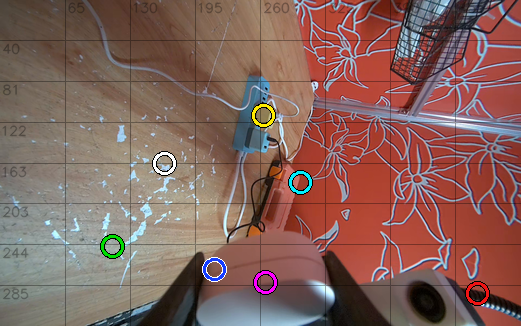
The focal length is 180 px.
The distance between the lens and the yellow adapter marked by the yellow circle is 37.7 cm.
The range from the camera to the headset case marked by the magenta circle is 6.4 cm.
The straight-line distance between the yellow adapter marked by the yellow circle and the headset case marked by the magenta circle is 33.5 cm.
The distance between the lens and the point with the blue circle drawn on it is 7.4 cm.
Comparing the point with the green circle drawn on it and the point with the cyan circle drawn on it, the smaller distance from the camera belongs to the point with the green circle drawn on it.
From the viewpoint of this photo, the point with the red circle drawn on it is 14.7 cm away.
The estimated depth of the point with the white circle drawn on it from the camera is 28.0 cm.
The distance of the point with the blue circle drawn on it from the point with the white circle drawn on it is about 24.7 cm.
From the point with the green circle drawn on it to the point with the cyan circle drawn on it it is 71.0 cm.
